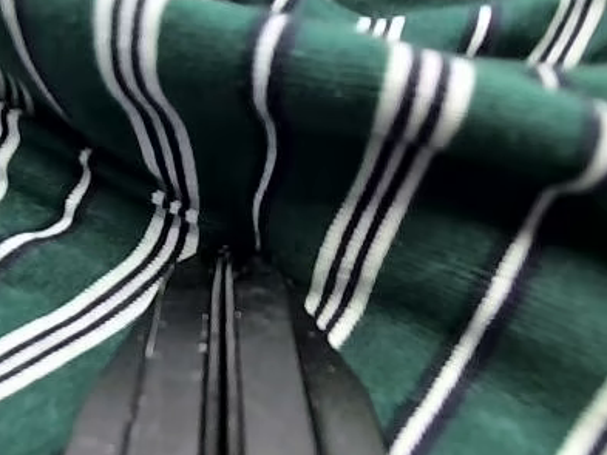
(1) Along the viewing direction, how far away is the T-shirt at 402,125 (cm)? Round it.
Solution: 7 centimetres, roughly.
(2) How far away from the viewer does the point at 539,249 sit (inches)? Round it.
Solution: Estimated at 3 inches.
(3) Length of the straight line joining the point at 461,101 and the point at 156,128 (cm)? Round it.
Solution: The distance is about 5 centimetres.
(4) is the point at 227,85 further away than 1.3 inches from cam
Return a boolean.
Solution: true
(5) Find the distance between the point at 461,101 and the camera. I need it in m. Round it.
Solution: 0.07 metres, roughly.
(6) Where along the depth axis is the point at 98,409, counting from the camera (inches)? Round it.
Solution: Looks like 2 inches.
